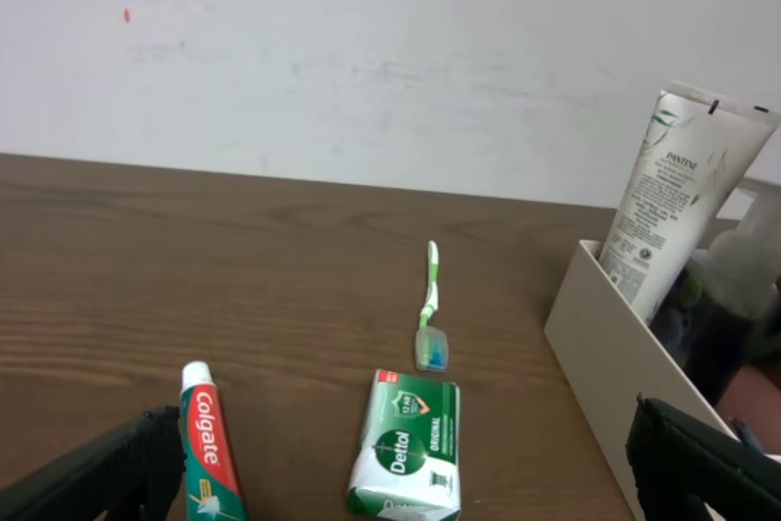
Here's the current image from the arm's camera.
With respect to the fingers, the toothpaste located at (211, 482) is located on the left.
To be aimed dead at the toothpaste located at (211, 482), I should move in my camera view down.
